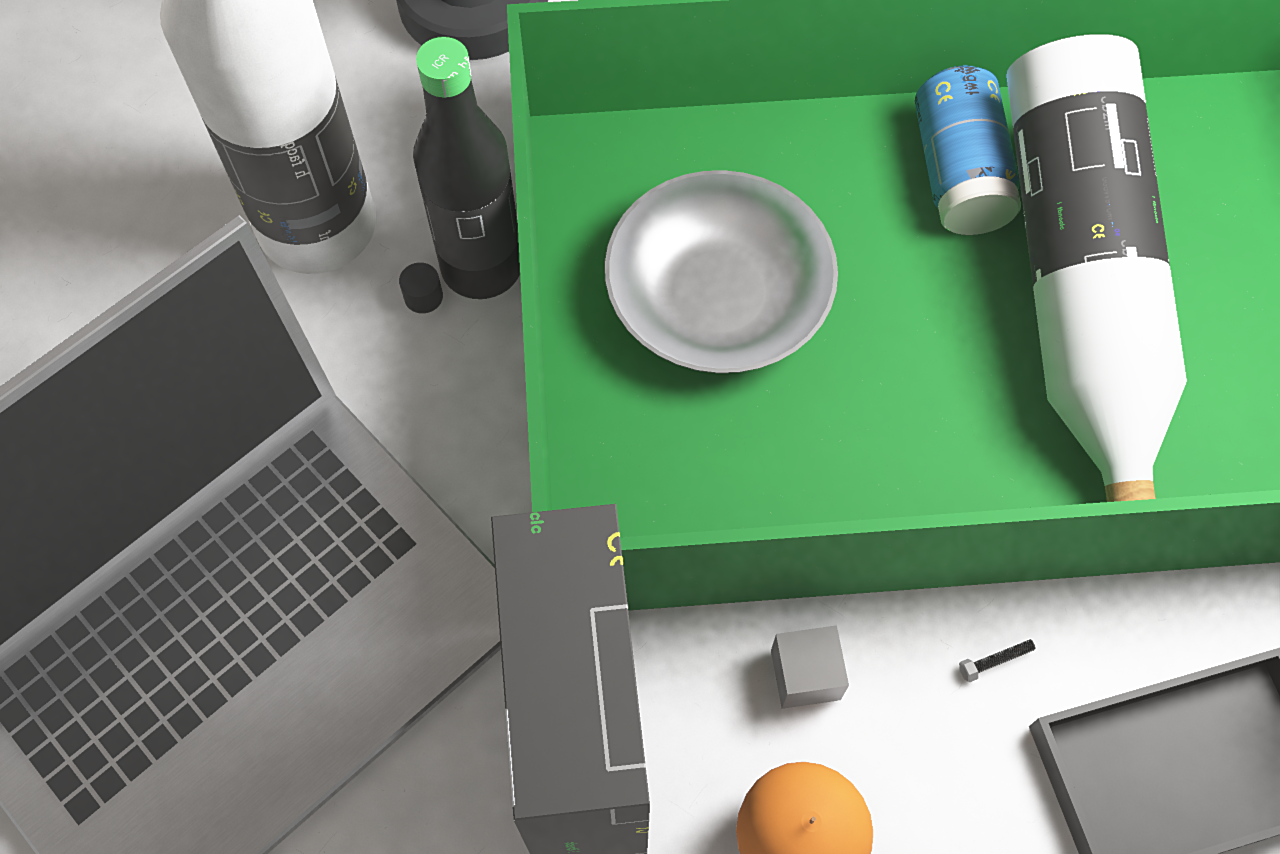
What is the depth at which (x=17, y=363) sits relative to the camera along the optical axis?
3.297 ft

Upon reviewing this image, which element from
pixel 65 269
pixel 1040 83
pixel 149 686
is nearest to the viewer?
pixel 149 686

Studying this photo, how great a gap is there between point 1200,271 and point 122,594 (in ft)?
2.550

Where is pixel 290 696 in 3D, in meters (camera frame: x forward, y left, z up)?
(0.897, 0.219, -0.169)

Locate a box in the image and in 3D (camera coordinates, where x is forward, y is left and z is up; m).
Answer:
[570,683], at (0.691, 0.033, -0.124)

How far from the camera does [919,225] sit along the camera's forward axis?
1.050m

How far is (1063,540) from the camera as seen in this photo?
2.855ft

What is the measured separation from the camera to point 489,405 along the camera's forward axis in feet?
3.257

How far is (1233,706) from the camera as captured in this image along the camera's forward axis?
0.905m

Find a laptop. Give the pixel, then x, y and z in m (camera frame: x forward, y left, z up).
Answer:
(210, 576), at (0.929, 0.278, -0.097)

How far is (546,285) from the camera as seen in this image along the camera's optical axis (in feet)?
3.374

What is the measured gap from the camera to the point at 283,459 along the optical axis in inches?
37.86

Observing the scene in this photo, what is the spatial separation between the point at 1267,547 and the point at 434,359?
0.566 m

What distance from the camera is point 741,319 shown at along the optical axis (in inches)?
39.88

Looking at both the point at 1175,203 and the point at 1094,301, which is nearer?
the point at 1094,301

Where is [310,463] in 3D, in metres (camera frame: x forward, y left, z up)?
(0.962, 0.221, -0.024)

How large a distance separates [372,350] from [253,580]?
0.605 feet

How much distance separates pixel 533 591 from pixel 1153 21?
25.93 inches

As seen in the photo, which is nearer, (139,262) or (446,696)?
(446,696)
